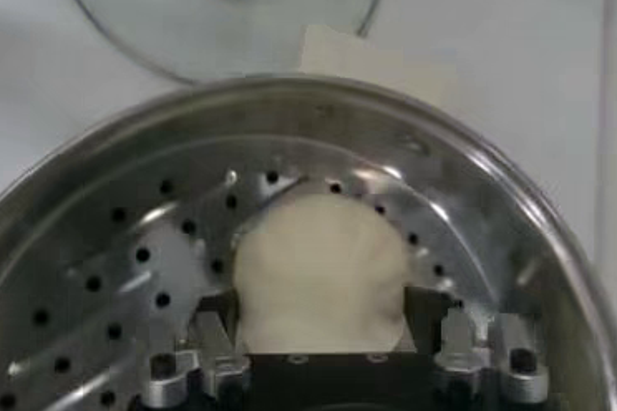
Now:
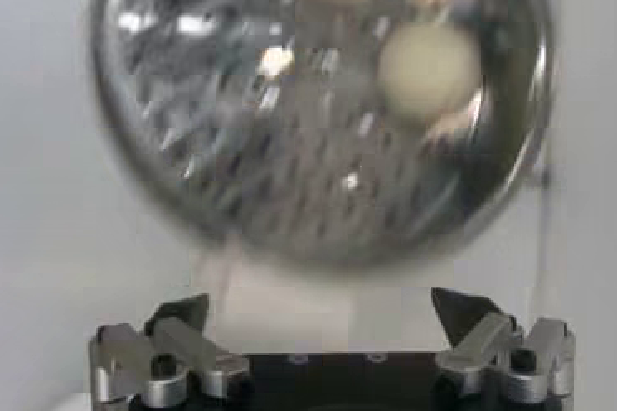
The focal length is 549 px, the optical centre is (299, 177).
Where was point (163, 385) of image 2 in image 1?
on the gripper
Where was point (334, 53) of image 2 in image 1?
out of view
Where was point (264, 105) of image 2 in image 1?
out of view
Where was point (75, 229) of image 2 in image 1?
out of view
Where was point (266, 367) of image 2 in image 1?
on the gripper
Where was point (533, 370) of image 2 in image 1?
on the gripper
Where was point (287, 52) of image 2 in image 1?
out of view
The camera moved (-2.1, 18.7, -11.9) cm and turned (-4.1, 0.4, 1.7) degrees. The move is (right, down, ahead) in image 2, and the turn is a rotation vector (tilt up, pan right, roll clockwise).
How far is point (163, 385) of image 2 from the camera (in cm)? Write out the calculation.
In image 1: it moves with the camera, so can't triangulate
Depth: about 14.6 cm
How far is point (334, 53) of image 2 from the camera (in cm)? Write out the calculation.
In image 1: out of view, so can't triangulate
Depth: about 39.6 cm
